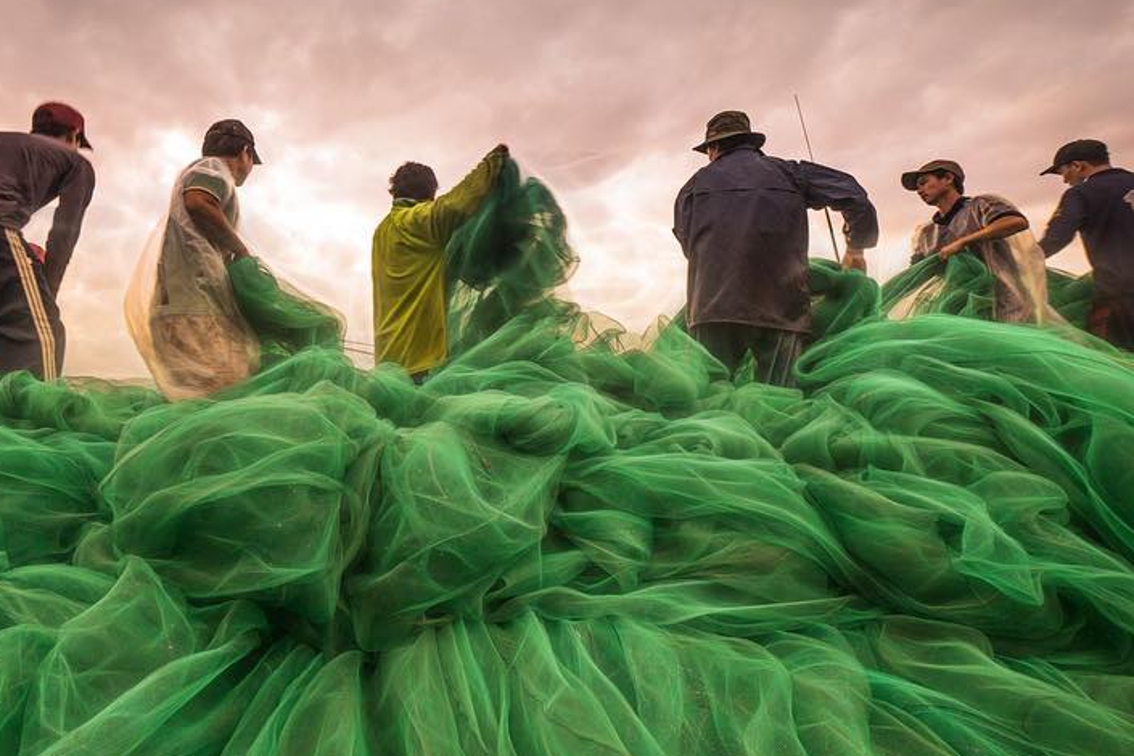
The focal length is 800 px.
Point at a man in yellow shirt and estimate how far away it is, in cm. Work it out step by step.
Position in the image: (420, 261)
Edges: (394, 361), (496, 145)
Apparent size = sqrt((496 - 394)**2 + (361 - 145)**2) = 239 px
Actual size ~ 102.4 cm
Distance = focal length * actual size / apparent size = 800 * 102.4 / 239 = 342.8 cm
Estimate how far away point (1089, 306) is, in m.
3.856
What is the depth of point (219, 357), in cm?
312.6
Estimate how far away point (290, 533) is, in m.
1.621
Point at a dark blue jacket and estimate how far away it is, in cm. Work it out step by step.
Position in the image: (760, 237)
Edges: (689, 299), (837, 169)
Apparent size = sqrt((837 - 689)**2 + (299 - 169)**2) = 197 px
Actual size ~ 85.4 cm
Distance = focal length * actual size / apparent size = 800 * 85.4 / 197 = 346.8 cm
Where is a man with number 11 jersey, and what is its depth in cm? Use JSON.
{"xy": [1126, 248], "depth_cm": 387.1}
